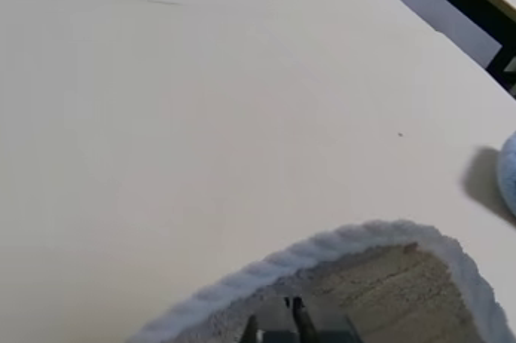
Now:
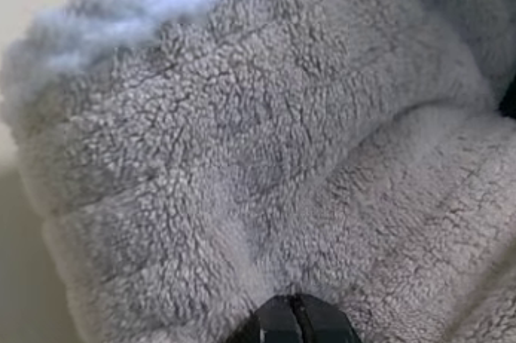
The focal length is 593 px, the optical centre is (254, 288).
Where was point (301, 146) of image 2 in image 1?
out of view
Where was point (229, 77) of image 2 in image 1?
out of view
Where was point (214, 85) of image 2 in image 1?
out of view
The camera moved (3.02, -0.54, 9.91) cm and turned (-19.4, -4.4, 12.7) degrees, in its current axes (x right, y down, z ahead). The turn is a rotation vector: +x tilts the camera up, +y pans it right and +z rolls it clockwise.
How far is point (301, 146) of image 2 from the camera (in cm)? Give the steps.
Match in image 1: out of view, so can't triangulate
Estimated depth ≈ 12.0 cm
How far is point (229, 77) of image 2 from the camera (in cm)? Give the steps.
Match in image 1: out of view, so can't triangulate
Estimated depth ≈ 10.8 cm
